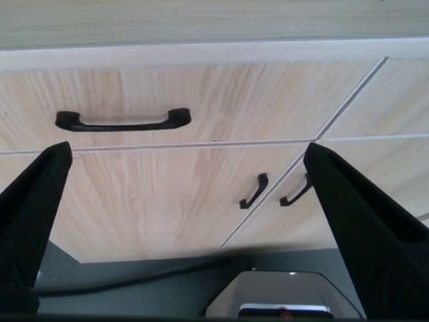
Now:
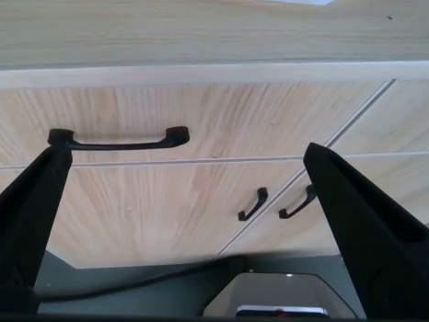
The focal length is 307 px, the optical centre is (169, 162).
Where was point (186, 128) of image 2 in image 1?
[187, 109]
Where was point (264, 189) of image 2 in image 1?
[264, 175]
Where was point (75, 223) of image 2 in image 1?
[80, 212]
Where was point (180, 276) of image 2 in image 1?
[184, 270]
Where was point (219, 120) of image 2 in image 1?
[219, 102]
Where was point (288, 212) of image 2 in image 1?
[289, 199]
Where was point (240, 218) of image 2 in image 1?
[242, 206]
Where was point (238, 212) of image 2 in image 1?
[240, 200]
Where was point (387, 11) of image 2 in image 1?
out of view
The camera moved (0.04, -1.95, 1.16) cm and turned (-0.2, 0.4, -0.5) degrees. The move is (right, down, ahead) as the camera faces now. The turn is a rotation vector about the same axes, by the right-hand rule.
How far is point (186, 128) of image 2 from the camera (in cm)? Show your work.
In image 1: (187, 109)
Lens distortion: small
Corrected for the turn = (187, 109) rotated by (0.2, -0.4, 0.5) degrees = (185, 108)
Disparity in y = 108 - 128 = -20 px
Pixels from centre = 108 - 162 = -54 px
Depth = (focal length · move down - pixels from centre · move ahead) / disparity = (307 · (-1.95) - (-54) · 1.16) / (-20) = (-598.65 - (-62.64)) / (-20) = -536.01 / (-20) = 26.8 cm
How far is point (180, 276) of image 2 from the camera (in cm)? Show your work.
In image 1: (184, 270)
Lens distortion: small
Corrected for the turn = (184, 270) rotated by (0.2, -0.4, 0.5) degrees = (181, 269)
Disparity in y = 269 - 276 = -7 px, too small to triangulate
Depth ≈ 95.6 cm
